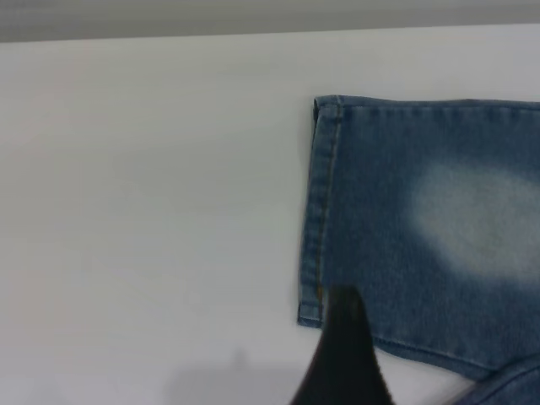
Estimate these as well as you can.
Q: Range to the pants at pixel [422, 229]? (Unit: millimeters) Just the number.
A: 402
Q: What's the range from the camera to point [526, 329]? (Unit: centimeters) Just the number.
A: 37.7
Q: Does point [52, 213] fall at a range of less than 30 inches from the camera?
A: Yes.
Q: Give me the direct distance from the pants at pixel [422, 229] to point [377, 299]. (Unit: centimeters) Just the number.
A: 6.8
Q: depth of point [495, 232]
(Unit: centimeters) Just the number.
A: 41.3
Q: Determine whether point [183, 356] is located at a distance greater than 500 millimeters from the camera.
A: No.
